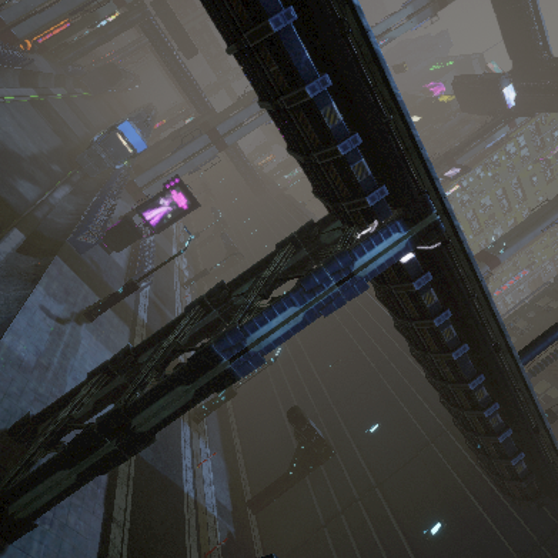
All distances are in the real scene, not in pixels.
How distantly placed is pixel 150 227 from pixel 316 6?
22.5 meters

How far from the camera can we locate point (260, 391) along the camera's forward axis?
31.4 metres

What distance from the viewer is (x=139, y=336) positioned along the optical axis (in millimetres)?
25241

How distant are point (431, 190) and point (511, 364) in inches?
249

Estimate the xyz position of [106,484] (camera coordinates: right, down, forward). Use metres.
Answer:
(-5.13, 6.26, 15.42)

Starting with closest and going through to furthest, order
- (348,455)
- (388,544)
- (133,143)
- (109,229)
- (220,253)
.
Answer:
(388,544), (348,455), (109,229), (133,143), (220,253)

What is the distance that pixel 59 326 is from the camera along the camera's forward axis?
18.9 metres

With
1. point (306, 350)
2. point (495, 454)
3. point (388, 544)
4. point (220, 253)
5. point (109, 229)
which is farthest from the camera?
point (220, 253)

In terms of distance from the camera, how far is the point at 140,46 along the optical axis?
81.9 meters

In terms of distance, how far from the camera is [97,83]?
63307mm

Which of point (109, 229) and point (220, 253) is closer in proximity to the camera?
point (109, 229)

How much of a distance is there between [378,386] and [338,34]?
20.3 meters

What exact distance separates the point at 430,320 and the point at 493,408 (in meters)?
4.14

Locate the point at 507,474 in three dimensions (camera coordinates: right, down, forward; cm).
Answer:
(791, 671, 1515)

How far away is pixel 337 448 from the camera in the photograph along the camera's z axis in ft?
78.0

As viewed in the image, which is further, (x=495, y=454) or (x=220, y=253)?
(x=220, y=253)

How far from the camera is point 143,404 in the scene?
10.7 m

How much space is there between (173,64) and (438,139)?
42172mm

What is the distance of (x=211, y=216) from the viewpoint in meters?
71.6

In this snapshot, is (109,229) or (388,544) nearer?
(388,544)

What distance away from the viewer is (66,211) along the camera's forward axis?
29815mm

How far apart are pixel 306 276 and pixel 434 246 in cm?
322

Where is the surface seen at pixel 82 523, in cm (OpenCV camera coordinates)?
(-509, 646, 1354)
